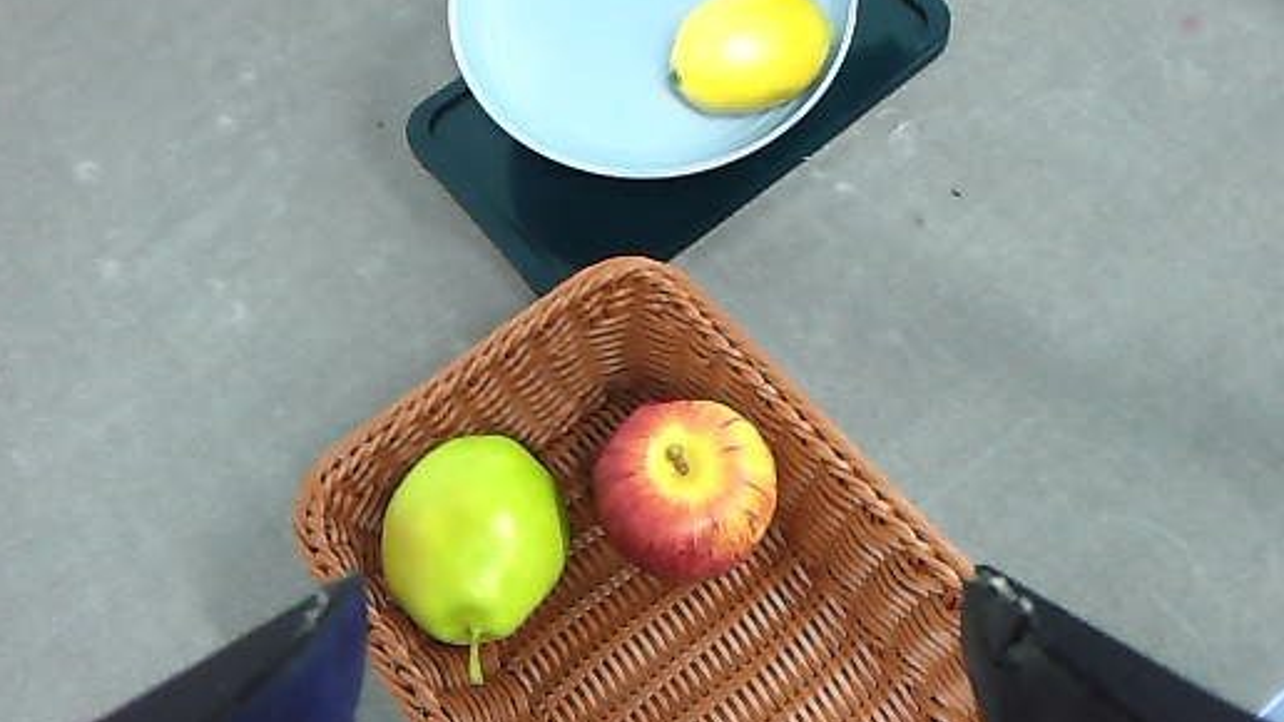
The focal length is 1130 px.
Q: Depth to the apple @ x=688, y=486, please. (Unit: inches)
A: 17.2 inches.
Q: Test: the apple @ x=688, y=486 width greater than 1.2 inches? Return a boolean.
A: True
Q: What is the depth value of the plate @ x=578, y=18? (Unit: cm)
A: 61.9 centimetres.
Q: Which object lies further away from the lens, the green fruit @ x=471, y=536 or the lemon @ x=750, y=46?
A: The lemon.
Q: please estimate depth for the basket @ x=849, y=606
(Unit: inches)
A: 18.7 inches.
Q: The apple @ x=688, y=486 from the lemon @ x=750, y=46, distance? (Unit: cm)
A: 23.8 centimetres.
